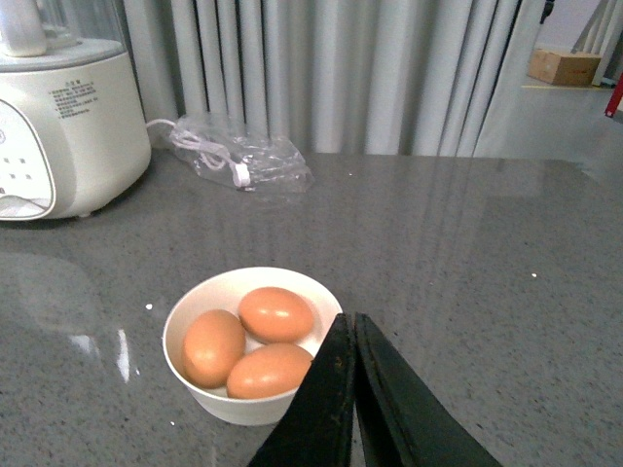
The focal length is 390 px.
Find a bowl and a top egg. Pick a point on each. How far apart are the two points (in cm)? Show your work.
Bowl: pixel (224, 291), depth: about 29.4 cm
Top egg: pixel (275, 315), depth: about 27.4 cm
Difference across the image: about 4.3 cm
Depth difference = 29.4 - 27.4 = 2.0 cm
Total distance = sqrt(difference across the image^2 + depth difference^2) = sqrt(4.3^2 + 2.0^2) = 4.7 cm
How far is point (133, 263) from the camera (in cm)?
38.3
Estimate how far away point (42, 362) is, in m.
0.281
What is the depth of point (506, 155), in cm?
67.4
